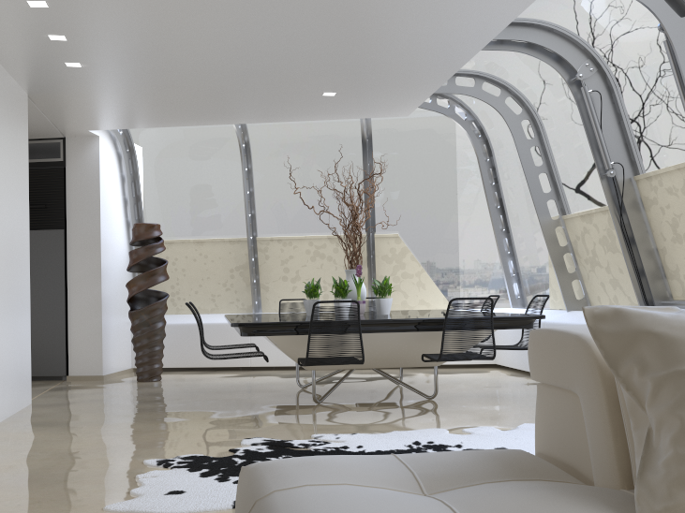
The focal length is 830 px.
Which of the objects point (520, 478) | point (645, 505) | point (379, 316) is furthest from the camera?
point (379, 316)

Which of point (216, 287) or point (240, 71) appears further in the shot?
point (216, 287)

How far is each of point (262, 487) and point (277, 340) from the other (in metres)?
4.50

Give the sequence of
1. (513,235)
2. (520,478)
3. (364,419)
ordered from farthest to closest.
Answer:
(513,235)
(364,419)
(520,478)

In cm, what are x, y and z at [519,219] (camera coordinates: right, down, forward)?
(215, -45, 1015)

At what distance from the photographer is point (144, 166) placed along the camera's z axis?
35.4ft

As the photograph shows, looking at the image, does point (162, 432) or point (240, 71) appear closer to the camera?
point (162, 432)

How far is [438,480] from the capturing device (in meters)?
2.17

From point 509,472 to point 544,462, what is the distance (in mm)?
170

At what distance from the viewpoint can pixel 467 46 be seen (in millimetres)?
6638

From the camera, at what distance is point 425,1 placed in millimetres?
5595

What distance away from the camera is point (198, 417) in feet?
21.5

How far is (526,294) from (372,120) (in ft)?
9.72

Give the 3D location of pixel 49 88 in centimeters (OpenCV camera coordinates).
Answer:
(-269, -154, 759)

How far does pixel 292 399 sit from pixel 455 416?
181 cm

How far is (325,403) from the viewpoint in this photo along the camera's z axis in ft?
23.8

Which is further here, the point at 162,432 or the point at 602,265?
the point at 602,265

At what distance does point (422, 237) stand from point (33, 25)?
600 cm

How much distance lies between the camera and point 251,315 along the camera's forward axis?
8296 mm

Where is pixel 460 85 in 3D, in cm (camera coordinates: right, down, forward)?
(130, -189, 927)

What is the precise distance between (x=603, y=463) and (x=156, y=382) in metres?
7.83

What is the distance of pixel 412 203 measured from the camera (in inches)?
419

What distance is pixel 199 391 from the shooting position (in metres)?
8.36
